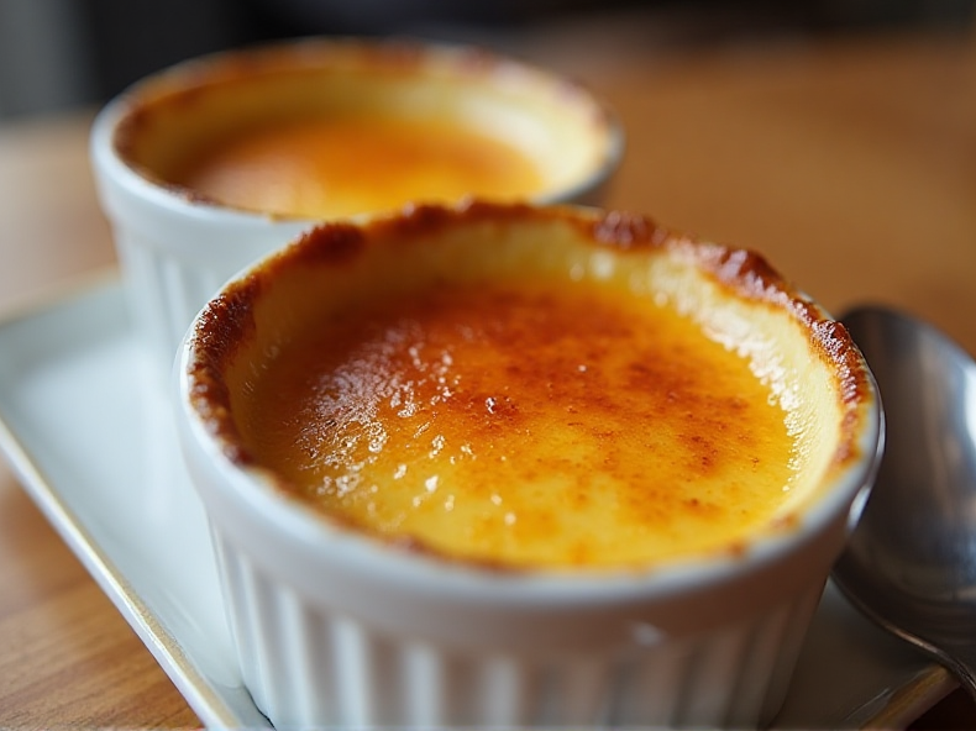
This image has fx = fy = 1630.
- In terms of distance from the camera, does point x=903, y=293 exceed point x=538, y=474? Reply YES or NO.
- YES
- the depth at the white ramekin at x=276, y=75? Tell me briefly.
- 293 mm, roughly.
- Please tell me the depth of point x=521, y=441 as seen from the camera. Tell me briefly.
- That's 198 mm.
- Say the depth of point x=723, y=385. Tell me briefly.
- That's 211 mm.
